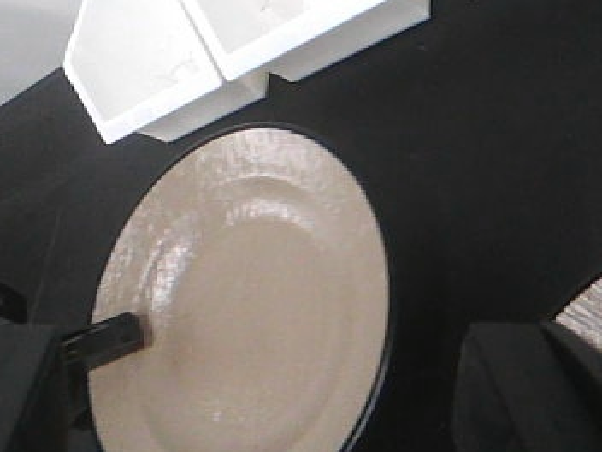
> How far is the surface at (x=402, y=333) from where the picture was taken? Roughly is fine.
0.48 m
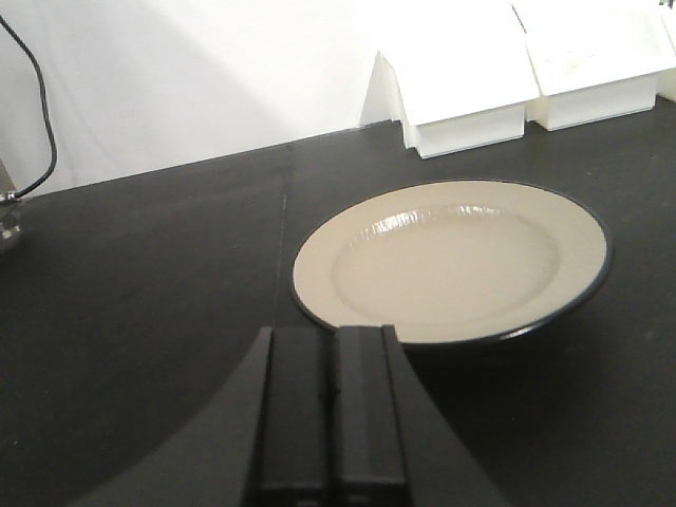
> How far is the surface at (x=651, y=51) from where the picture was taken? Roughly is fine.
0.62 m
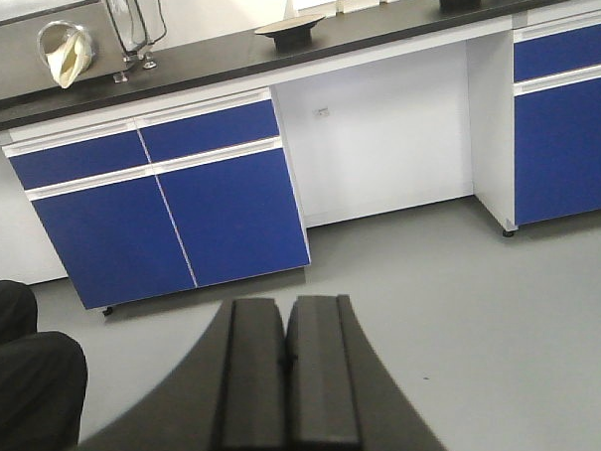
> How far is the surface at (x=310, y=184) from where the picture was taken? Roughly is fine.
1.86 m
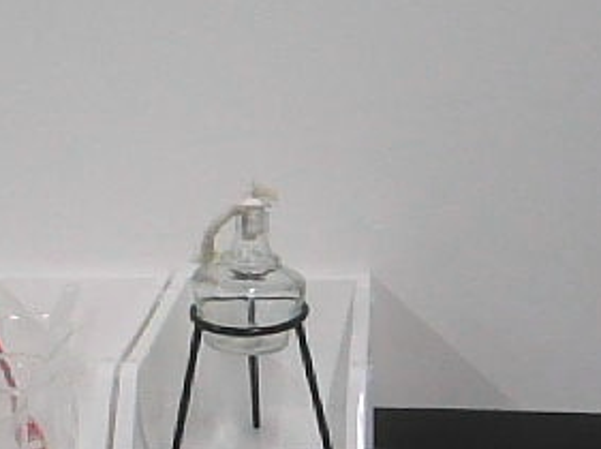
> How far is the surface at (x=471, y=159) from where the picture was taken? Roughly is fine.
0.79 m
